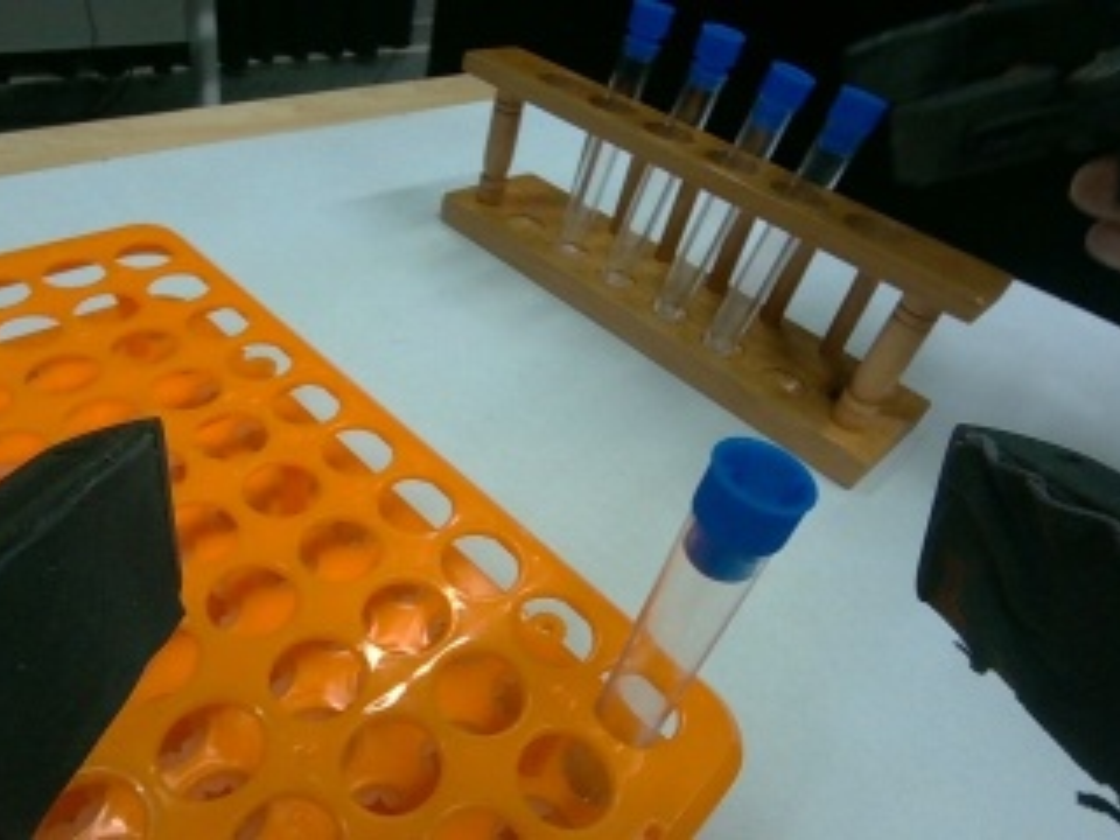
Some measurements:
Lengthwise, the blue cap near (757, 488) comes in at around 2 cm.
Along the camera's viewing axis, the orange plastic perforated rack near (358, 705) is 14 cm out.
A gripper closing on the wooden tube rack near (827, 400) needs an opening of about 9 cm.
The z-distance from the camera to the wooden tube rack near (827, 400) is 31 cm.
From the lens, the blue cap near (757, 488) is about 11 cm away.
